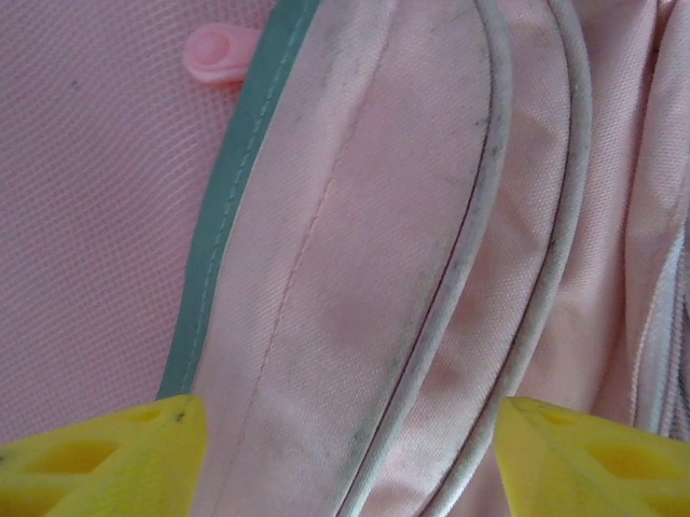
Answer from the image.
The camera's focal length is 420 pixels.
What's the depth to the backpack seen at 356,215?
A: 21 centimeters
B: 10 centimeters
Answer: B
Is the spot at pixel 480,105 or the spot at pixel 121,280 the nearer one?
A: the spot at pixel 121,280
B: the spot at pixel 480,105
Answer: B
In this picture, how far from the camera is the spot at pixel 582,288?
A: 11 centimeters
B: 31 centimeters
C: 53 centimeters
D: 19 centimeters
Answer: A
